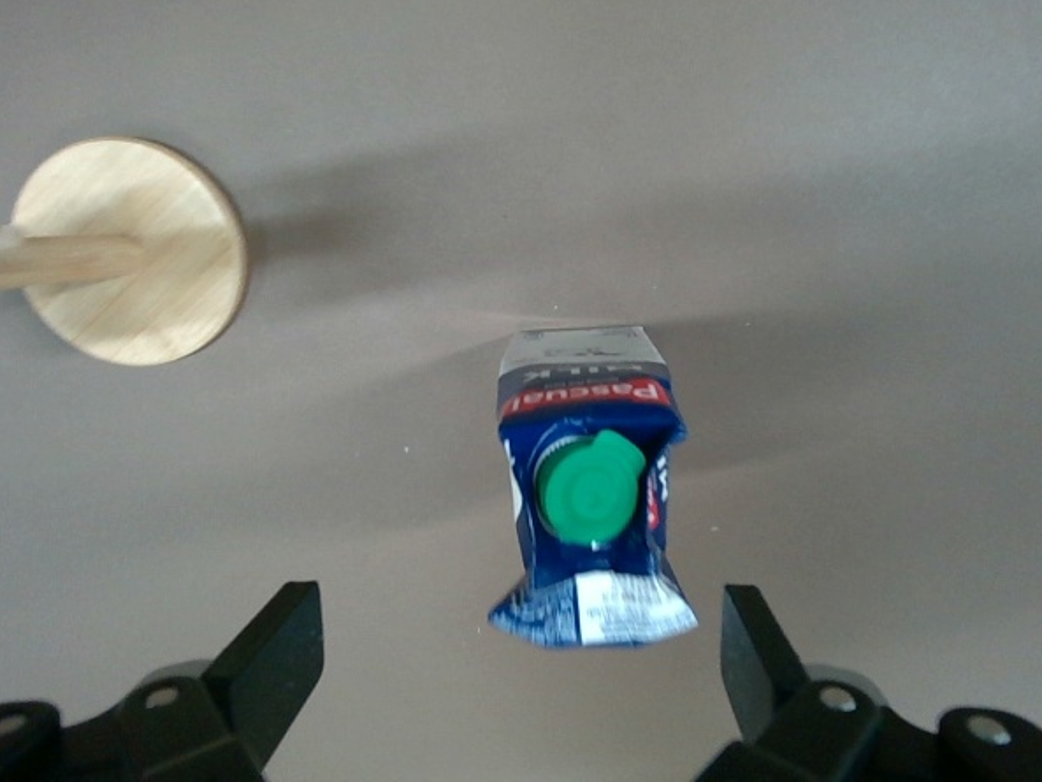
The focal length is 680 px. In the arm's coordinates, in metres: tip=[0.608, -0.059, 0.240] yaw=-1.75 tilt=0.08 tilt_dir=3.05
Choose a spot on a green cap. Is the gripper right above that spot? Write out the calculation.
Green cap: at (587, 482)
Going straight down, the gripper lands at: (529, 542)
Offset right in the picture ≈ 0.018 m
Offset up in the picture ≈ 0.020 m
Picture right, in the arm's axes = (cos(yaw), sin(yaw)) = (cos(-1.75), sin(-1.75)) = (-0.178, -0.984)
Picture up, in the arm's axes = (-sin(yaw), cos(yaw)) = (0.984, -0.178)
Move = offset right * picture right + offset up * picture up = 0.018 * (-0.178, -0.984) + 0.020 * (0.984, -0.178) = (0.016, -0.021) m
Target = tip + move = (0.608, -0.059) + (0.016, -0.021) = (0.624, -0.080) m
Length of the move = sqrt(0.016^2 + (-0.021)^2) = 0.026 m
Lined up (within 0.02 m)? 0.026 >= 0.02, so no
